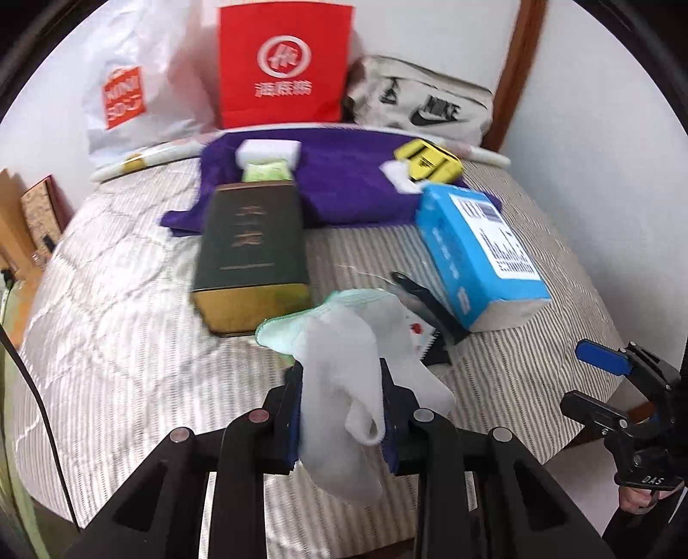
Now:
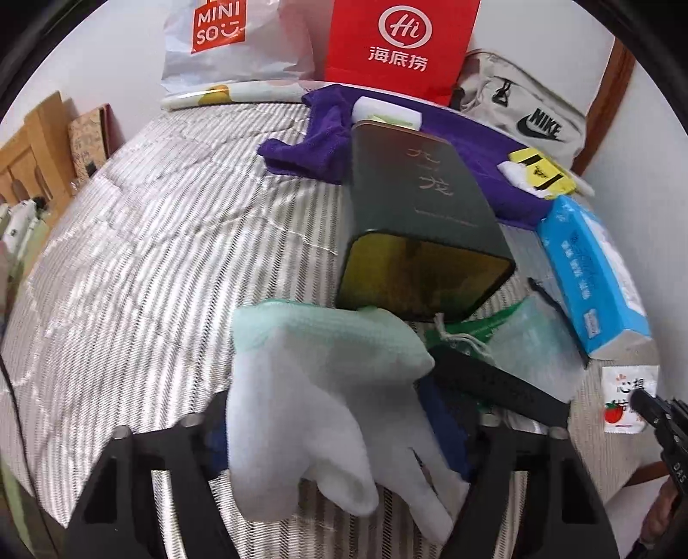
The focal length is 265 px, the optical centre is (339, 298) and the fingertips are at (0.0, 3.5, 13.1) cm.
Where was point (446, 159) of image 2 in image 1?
[277, 203]
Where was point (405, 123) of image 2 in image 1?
[280, 160]
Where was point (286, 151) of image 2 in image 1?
[179, 220]
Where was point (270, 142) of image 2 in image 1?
[167, 215]
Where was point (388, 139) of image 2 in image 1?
[229, 203]
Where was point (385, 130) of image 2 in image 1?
[232, 192]
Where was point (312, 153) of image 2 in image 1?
[194, 218]
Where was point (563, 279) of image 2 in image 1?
[438, 263]
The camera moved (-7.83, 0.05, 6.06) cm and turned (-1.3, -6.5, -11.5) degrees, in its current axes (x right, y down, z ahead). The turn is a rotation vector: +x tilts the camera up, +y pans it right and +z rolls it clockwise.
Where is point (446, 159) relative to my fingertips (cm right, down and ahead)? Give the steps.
Match in image 1: (277, 203)
Lens distortion: too large to triangulate
Depth by eye ~ 13.6 cm
Right of the camera ~ 6.5 cm
Down from the camera ~ -8.5 cm
Offset = (right, down, depth) - fingertips = (6.5, -8.5, 13.6) - (0.0, 3.5, 13.1) = (6.5, -12.0, 0.5) cm
If I closed now, would that point be between the fingertips? no
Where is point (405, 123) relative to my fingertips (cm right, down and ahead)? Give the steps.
Match in image 1: (280, 160)
Lens distortion: too large to triangulate
Depth by eye ~ 23.8 cm
Right of the camera ~ 7.2 cm
Down from the camera ~ -19.2 cm
Offset = (right, down, depth) - fingertips = (7.2, -19.2, 23.8) - (0.0, 3.5, 13.1) = (7.2, -22.7, 10.7) cm
If I closed now, would that point be between the fingertips? no
